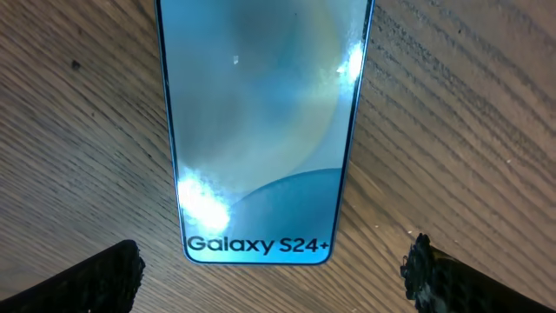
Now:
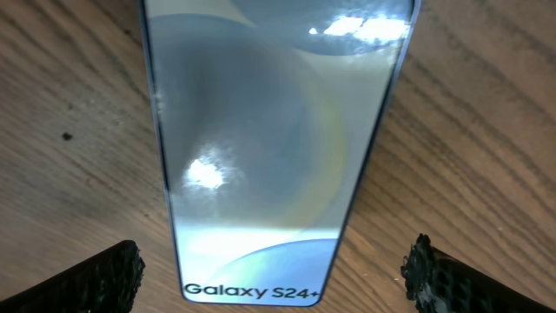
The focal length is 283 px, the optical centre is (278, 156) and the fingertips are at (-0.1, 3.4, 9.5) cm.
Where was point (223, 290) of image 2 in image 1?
[228, 244]
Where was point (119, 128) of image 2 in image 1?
[125, 54]
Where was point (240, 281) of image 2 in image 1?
[244, 231]
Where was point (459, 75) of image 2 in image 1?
out of view
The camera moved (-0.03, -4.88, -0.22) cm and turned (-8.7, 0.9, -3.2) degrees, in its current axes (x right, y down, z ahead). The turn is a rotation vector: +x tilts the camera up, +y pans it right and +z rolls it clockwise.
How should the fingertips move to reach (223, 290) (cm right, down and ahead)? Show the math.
In image 1: (228, 244)
Lens distortion: small
With the camera's turn undone = (228, 244) rotated by (8.7, -0.9, 3.2) degrees = (222, 196)
Shift in y = 196 - 290 = -94 px
Pixels from centre = 196 - 156 = 40 px
Depth = (focal length * move down - pixels from centre * move ahead) / shift = (283 * (-4.88) - 40 * (-0.22)) / (-94) = (-1381.04 - (-8.8)) / (-94) = -1372.24 / (-94) = 14.6 cm
Right of the camera = (x - centre x) * depth / focal length = (223 - 278) * 14.6 / 283 = -2.8 cm
Down from the camera = (y - centre y) * depth / focal length = (290 - 156) * 14.6 / 283 = 6.9 cm
From the fingertips = (right, down, depth) - fingertips = (-2.8, 6.9, 14.6) - (-0.1, 3.4, 9.5) = (-2.7, 3.5, 5.1) cm
Between the fingers? no
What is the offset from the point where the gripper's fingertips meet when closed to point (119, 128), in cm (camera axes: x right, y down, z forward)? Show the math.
In image 1: (125, 54)
Lens distortion: small
With the camera's turn undone = (125, 54) rotated by (8.7, -0.9, 3.2) degrees = (115, -9)
Shift in y = -9 - 128 = -137 px
Pixels from centre = -9 - 156 = -165 px
Depth = (focal length * move down - pixels from centre * move ahead) / shift = (283 * (-4.88) - (-165) * (-0.22)) / (-137) = (-1381.04 - 36.3) / (-137) = -1417.34 / (-137) = 10.3 cm
Right of the camera = (x - centre x) * depth / focal length = (119 - 278) * 10.3 / 283 = -5.8 cm
Down from the camera = (y - centre y) * depth / focal length = (128 - 156) * 10.3 / 283 = -1.0 cm
From the fingertips = (right, down, depth) - fingertips = (-5.8, -1.0, 10.3) - (-0.1, 3.4, 9.5) = (-5.7, -4.4, 0.8) cm
Between the fingers? no
